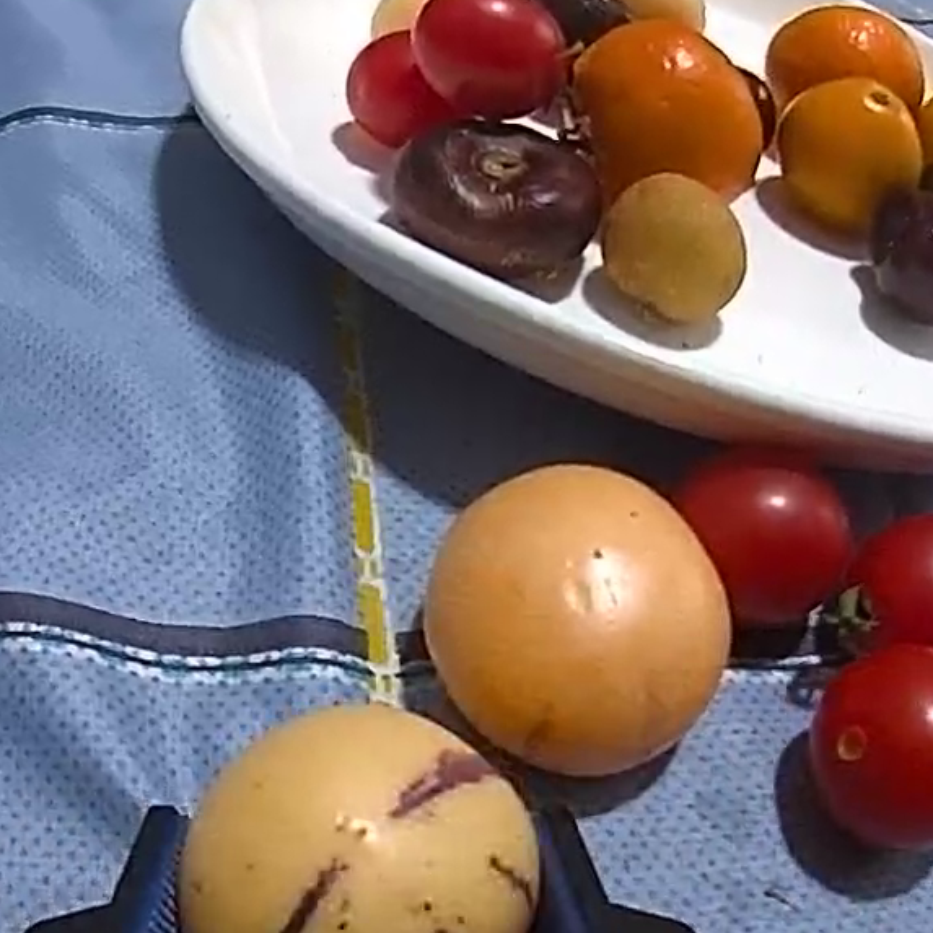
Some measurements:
Is this statement true or false: the cherry tomato at (907,725) is not to the left of the yellow-orange round fruit at (573,600)? true
Which side of the cherry tomato at (907,725), left or right in the camera view, faces away from the yellow-orange round fruit at (573,600)? right
